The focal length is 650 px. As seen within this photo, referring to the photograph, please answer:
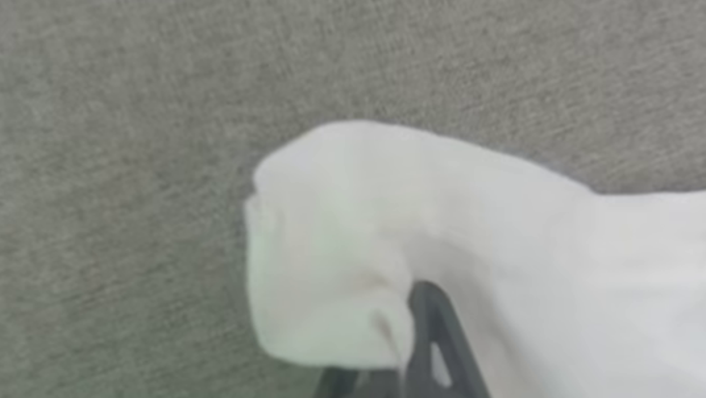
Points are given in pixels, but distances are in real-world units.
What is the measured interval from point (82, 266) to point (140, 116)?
0.03 metres

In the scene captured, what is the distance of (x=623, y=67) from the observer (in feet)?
0.45

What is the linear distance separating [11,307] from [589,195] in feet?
0.36

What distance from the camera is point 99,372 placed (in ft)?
0.40

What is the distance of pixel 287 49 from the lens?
0.444 feet

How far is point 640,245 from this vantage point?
118 mm

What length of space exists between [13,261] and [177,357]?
0.03 metres

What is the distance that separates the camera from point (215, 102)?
132 millimetres

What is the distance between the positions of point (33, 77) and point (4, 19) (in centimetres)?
1.3

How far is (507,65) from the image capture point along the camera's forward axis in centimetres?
13.7

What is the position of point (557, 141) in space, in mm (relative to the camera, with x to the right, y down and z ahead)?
(43, -12, 134)

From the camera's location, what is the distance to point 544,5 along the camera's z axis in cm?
14.1

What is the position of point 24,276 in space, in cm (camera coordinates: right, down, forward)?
(-5.9, 1.4, 12.4)

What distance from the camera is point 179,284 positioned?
0.12 m

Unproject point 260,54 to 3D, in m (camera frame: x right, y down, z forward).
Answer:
(-0.018, -0.028, 0.135)

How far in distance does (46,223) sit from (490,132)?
8.7 centimetres

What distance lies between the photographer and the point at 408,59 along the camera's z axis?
13.6cm

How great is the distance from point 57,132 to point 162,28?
1.11 inches
